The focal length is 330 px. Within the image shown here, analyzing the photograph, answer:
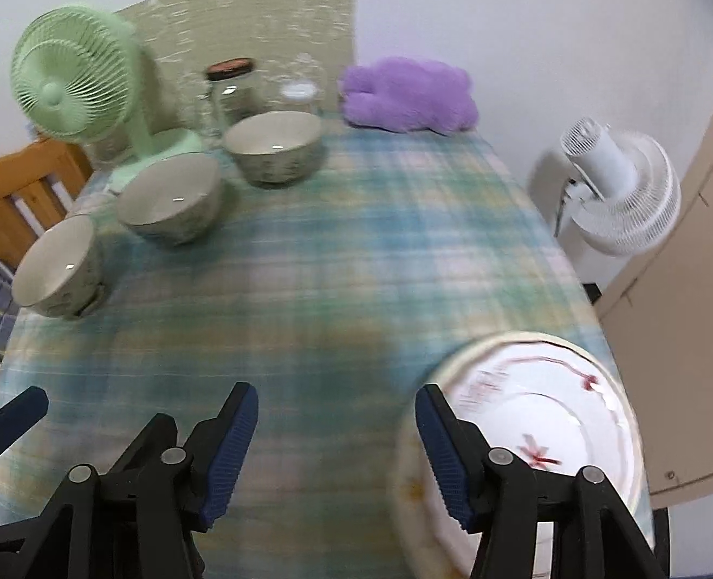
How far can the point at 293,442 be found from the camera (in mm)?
222

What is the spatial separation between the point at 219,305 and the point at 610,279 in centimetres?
143.4

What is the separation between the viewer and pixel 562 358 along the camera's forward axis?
21.4 cm

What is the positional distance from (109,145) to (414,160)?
58.4cm

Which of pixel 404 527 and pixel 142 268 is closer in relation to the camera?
pixel 404 527

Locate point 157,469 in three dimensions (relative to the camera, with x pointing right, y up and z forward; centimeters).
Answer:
(-4.8, -4.4, 6.2)

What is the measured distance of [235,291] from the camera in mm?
302

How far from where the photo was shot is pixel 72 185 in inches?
19.14

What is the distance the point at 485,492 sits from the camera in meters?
0.066

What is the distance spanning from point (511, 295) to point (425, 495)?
216mm

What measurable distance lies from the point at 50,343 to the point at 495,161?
0.651 metres

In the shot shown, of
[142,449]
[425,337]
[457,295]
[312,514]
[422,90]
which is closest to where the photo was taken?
[142,449]

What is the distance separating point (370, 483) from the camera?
0.206 meters

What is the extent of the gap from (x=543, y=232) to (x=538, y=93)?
394mm

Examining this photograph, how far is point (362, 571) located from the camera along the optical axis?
167 millimetres

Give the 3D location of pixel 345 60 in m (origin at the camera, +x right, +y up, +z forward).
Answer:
(-0.011, 0.388, 0.469)

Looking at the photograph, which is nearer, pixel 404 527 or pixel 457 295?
pixel 404 527

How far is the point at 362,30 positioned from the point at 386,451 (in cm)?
58.0

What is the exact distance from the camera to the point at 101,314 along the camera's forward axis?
279 mm

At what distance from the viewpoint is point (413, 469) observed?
0.579 ft

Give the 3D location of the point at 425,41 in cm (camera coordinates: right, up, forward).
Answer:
(12.5, 42.5, 44.8)

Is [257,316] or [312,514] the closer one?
[312,514]

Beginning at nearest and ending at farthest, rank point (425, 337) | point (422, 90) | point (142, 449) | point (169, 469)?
point (169, 469), point (142, 449), point (425, 337), point (422, 90)
